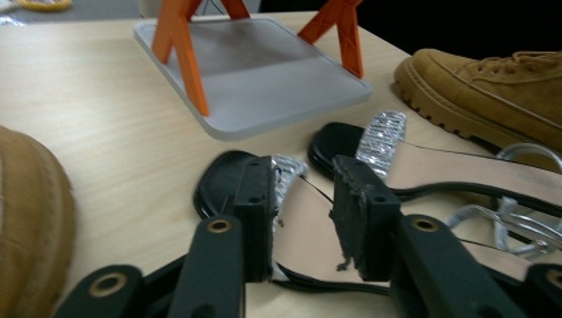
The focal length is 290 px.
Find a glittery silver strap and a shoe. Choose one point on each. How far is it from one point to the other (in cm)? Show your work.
Glittery silver strap: pixel (385, 130), depth ~ 26.6 cm
Shoe: pixel (491, 98), depth ~ 31.7 cm
Gap across the image ~ 14.4 cm
Depth gap = 31.7 - 26.6 = 5.1 cm
Total distance = sqrt(gap across the image**2 + depth gap**2) = sqrt(14.4**2 + 5.1**2) = 15.3 cm
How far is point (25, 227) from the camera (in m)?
0.137
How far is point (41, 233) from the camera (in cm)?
14.5
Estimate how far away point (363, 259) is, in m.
0.078
